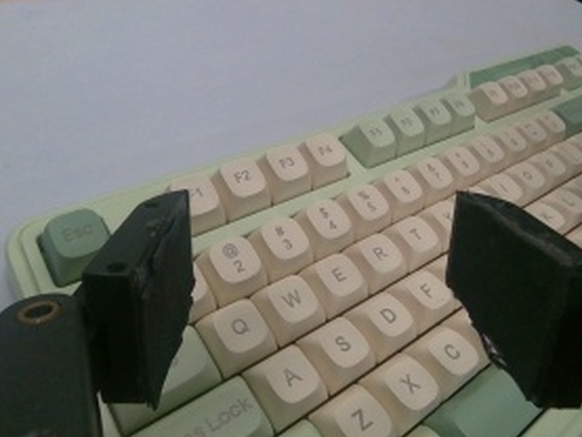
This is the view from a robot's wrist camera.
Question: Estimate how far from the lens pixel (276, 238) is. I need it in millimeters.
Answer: Roughly 147 millimeters.

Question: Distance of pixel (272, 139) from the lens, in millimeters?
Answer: Looks like 238 millimeters.

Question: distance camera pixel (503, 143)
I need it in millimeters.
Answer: Somewhere near 214 millimeters.

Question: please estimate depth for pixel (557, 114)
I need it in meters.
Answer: It's 0.244 meters away.

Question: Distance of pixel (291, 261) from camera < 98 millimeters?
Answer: no

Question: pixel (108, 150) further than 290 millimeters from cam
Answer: no

